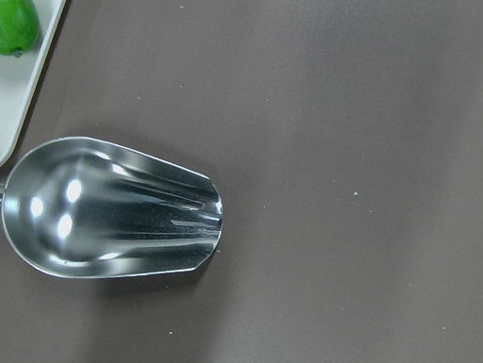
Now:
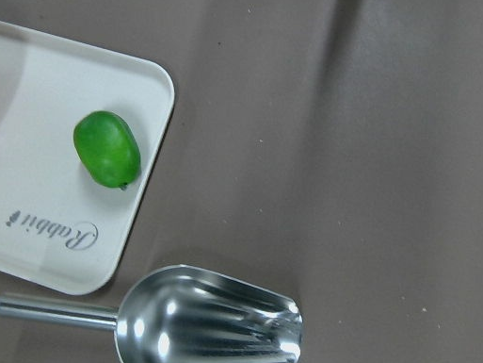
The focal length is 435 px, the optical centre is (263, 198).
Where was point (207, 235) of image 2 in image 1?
[119, 113]
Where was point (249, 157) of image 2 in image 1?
[168, 25]
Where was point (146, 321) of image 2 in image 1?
[45, 201]
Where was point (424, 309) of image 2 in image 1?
[355, 193]
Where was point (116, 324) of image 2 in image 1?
[2, 201]
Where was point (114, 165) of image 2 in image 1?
[1, 23]
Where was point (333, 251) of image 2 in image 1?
[260, 130]
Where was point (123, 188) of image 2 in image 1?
[18, 55]
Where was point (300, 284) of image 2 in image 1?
[223, 166]
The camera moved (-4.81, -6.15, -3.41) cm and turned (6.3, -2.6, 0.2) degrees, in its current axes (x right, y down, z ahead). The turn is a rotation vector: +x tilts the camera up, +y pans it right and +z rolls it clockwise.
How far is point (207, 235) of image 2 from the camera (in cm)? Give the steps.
In image 1: (119, 113)
Lens distortion: small
Without the rotation = (119, 113) rotated by (-6.3, 2.6, -0.2) degrees = (142, 163)
Parallax in y = 163 - 235 = -72 px
Pixels from centre = 163 - 198 = -35 px
Depth = (focal length · move down - pixels from centre · move ahead) / parallax = (435 · (-6.15) - (-35) · (-3.41)) / (-72) = (-2675.25 - 119.35) / (-72) = -2794.6 / (-72) = 38.8 cm
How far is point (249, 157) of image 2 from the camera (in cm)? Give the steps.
In image 1: (168, 25)
Lens distortion: small
Without the rotation = (168, 25) rotated by (-6.3, 2.6, -0.2) degrees = (191, 80)
Parallax in y = 80 - 157 = -77 px
Pixels from centre = 80 - 198 = -118 px
Depth = (focal length · move down - pixels from centre · move ahead) / parallax = (435 · (-6.15) - (-118) · (-3.41)) / (-77) = (-2675.25 - 402.38) / (-77) = -3077.63 / (-77) = 40.0 cm
